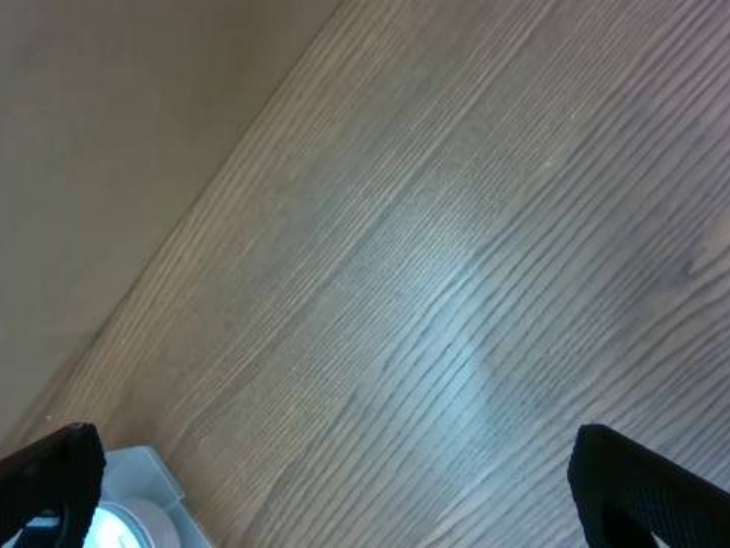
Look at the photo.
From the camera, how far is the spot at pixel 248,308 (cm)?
47.9 centimetres
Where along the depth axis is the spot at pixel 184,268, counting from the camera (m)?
0.505 metres
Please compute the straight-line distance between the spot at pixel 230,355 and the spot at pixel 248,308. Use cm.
5.1 centimetres
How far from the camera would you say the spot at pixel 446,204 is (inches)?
16.9 inches
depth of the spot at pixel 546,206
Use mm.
405 millimetres
